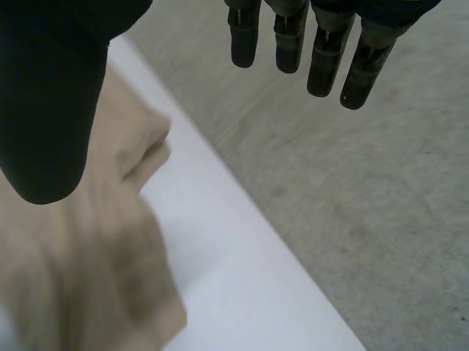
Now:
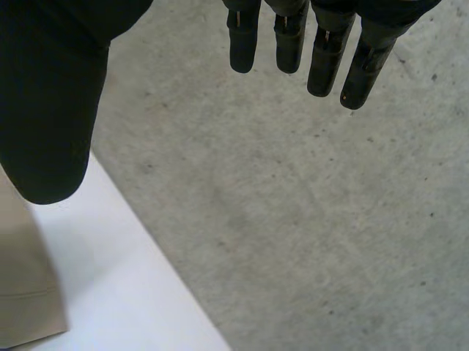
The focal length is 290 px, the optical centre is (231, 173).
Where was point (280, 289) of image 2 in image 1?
[404, 292]
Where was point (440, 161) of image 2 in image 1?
out of view
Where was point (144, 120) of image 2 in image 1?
[274, 155]
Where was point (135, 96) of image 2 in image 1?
[265, 138]
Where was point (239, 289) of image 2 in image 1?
[364, 289]
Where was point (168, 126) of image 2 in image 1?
[292, 158]
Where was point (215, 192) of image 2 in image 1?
[336, 208]
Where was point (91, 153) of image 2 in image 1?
[237, 183]
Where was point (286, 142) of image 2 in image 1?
[397, 161]
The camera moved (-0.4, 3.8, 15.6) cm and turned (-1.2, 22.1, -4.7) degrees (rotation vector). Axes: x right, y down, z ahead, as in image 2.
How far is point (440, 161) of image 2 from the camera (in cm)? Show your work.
Same point in image 1: out of view, so can't triangulate
Estimated depth ≈ 51.7 cm
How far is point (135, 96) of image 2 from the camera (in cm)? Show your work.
Same point in image 1: (265, 138)
Lens distortion: small
Corrected for the turn = (265, 138) rotated by (1.2, -22.1, 4.7) degrees = (154, 129)
Disparity in y = 129 - 96 = 33 px
Pixels from centre = 129 - 173 = -44 px
Depth = (focal length * move down - pixels from centre * move ahead) / disparity = (290 * 3.8 - (-44) * 15.6) / 33 = (1102 - (-686.4)) / 33 = 1788.4 / 33 = 54.2 cm
